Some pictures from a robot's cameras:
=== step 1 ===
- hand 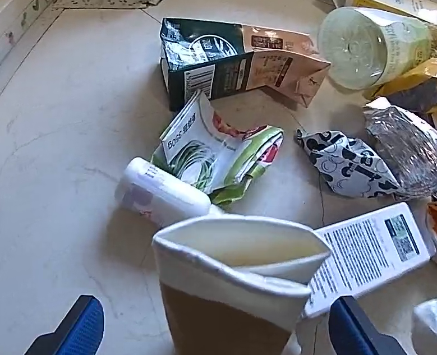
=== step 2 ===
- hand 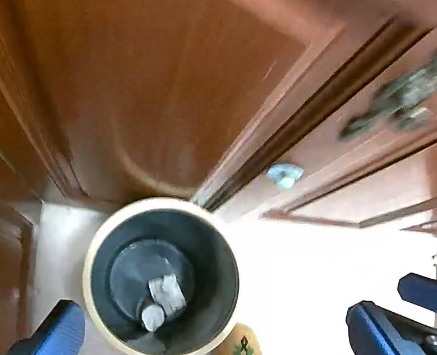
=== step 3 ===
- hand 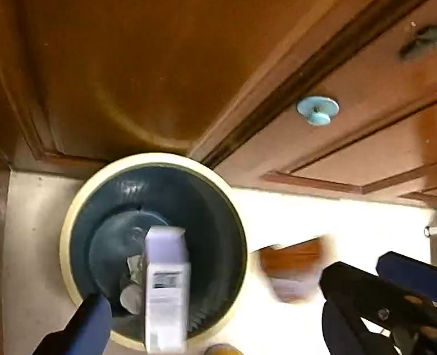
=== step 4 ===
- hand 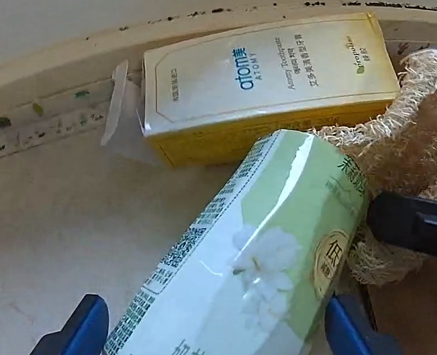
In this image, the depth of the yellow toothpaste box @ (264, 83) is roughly 139 mm.
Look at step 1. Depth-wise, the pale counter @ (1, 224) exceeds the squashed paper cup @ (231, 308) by 66 mm.
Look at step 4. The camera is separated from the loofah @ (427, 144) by 123 mm.
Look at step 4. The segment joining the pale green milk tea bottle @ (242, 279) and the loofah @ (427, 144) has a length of 94 mm.
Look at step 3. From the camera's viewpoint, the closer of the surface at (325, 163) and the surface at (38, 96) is the surface at (38, 96).
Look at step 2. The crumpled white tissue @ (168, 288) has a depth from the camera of 648 mm.
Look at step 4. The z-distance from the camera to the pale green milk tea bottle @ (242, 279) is 98 mm.
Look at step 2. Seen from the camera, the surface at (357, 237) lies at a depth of 843 mm.
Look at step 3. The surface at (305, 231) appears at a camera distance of 735 mm.
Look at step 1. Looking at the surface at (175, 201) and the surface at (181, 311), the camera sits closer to the surface at (181, 311).
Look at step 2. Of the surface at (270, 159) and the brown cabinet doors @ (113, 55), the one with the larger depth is the surface at (270, 159).
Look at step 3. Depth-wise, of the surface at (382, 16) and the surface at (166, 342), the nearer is the surface at (382, 16).
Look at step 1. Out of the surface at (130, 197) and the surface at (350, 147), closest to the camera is the surface at (130, 197).
